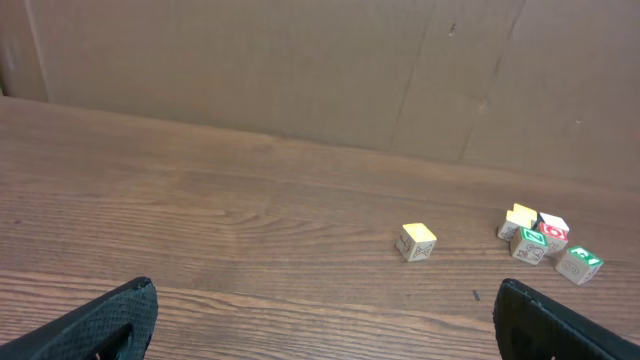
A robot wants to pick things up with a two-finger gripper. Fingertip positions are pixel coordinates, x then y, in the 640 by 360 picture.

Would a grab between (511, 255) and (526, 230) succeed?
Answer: No

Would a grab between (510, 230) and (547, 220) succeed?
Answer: No

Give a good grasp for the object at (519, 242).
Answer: [[493, 225], [565, 251]]

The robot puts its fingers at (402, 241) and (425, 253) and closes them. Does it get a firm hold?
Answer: No

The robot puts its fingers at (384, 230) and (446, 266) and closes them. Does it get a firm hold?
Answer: Yes

